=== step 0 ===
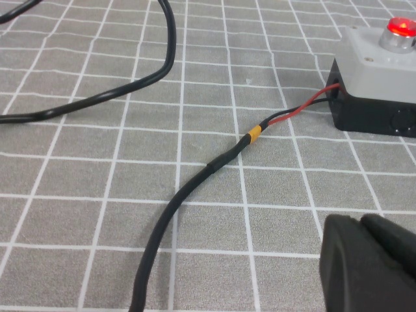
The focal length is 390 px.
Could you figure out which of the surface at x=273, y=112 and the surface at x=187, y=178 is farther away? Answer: surface at x=273, y=112
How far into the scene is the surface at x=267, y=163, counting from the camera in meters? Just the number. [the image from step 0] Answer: 0.311
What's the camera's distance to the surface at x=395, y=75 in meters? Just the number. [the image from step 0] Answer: 0.307
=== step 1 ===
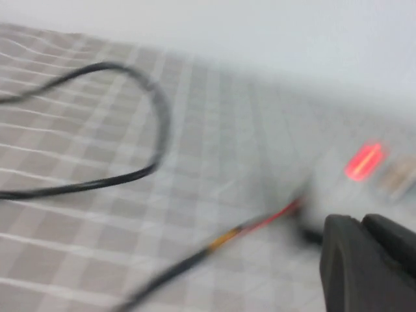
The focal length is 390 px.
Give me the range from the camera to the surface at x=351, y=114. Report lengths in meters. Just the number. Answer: 0.680
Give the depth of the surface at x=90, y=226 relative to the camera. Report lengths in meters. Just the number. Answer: 0.332
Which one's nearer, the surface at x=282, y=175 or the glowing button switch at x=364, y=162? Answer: glowing button switch at x=364, y=162
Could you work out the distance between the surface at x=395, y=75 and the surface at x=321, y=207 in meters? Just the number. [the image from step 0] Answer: 0.121
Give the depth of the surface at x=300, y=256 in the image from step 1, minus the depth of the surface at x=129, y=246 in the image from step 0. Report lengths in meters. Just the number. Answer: 0.120
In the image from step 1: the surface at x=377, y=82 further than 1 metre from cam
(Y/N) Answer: N
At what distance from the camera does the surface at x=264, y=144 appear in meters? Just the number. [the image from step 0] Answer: 0.328
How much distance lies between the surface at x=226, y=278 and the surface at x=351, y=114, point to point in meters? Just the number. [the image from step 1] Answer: 0.464
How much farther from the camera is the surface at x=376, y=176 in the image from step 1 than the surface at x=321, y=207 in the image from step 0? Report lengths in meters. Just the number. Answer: 0.082
